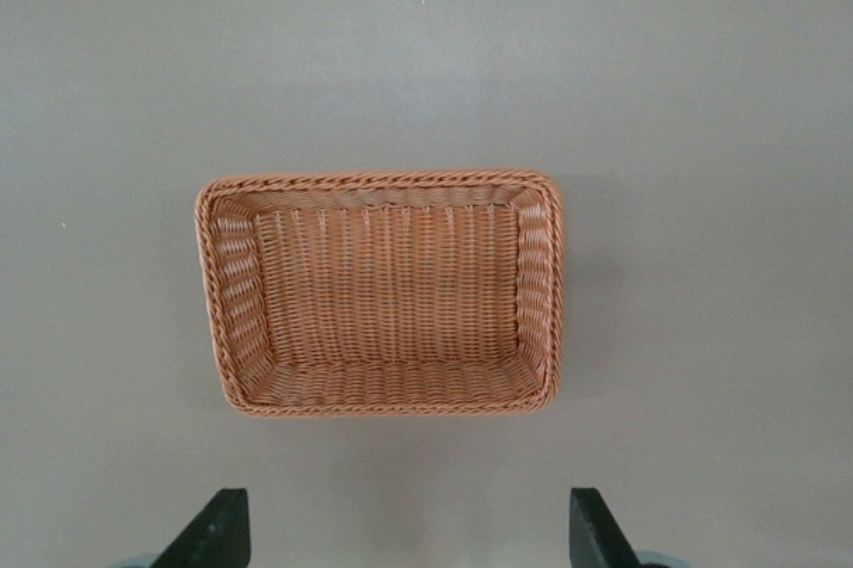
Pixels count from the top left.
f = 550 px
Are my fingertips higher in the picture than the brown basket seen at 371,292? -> No
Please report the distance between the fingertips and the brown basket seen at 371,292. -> Approx. 431 mm
